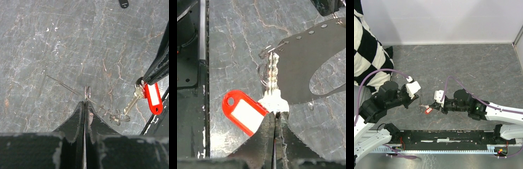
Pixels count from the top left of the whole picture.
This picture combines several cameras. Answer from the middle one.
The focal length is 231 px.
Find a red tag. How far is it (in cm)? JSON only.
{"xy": [243, 113], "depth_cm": 15.8}
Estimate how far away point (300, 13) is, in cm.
45.3
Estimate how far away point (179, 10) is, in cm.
29.4
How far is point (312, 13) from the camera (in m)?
0.456
